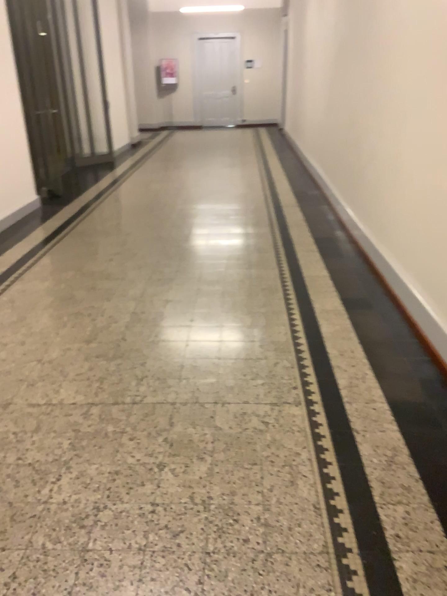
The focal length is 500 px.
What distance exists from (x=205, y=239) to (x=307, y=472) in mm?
3000

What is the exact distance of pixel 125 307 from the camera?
11.0ft

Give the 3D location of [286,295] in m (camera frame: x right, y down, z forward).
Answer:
(0.45, 0.03, 3.49)

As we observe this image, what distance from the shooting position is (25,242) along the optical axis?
15.3 ft

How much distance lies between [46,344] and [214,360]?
1.00m

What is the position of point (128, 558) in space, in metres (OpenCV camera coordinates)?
(-0.30, 0.86, 1.60)

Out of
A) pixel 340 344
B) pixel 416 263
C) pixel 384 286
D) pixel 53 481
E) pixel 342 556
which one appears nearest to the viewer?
pixel 342 556

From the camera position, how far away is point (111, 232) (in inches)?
194

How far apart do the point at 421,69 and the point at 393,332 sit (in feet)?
5.68

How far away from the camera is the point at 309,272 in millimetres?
3859

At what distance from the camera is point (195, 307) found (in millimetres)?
3328

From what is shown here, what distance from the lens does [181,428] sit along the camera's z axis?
2189 mm

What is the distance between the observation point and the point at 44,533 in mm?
1710

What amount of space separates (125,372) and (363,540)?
1426 mm

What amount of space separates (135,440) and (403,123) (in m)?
2.88

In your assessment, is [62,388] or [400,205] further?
[400,205]

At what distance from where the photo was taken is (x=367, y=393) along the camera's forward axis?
2396 millimetres

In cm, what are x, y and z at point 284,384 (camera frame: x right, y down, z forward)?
(31, 46, 249)

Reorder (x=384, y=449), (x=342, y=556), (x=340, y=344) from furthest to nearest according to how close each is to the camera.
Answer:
1. (x=340, y=344)
2. (x=384, y=449)
3. (x=342, y=556)

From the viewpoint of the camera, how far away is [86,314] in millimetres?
3270

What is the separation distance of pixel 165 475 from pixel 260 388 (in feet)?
2.30

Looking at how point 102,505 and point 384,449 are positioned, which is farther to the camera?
point 384,449

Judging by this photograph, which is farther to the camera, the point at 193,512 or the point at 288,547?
the point at 193,512
